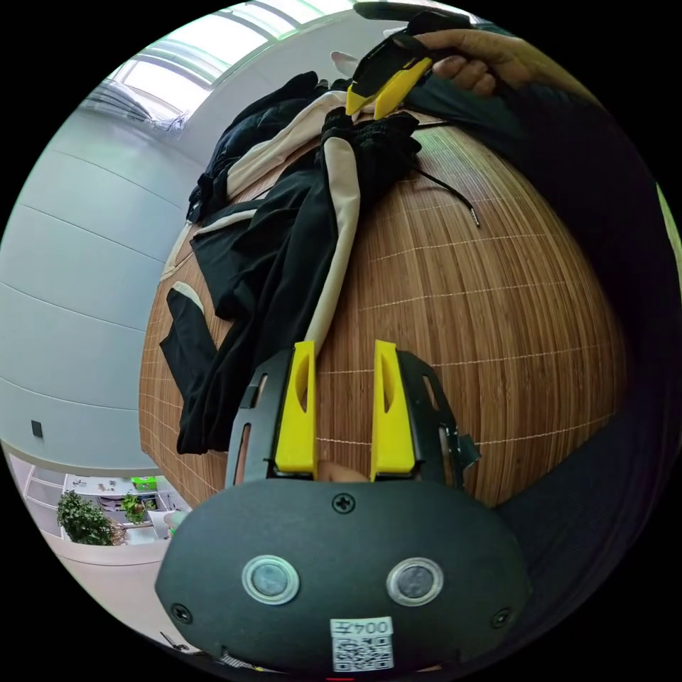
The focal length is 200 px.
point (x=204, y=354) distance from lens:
31.4 cm
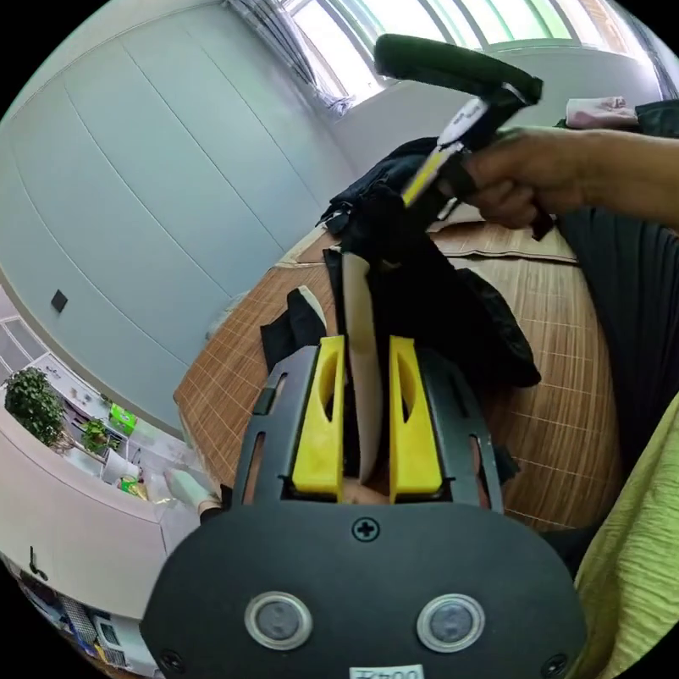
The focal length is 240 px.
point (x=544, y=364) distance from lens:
28.5 cm
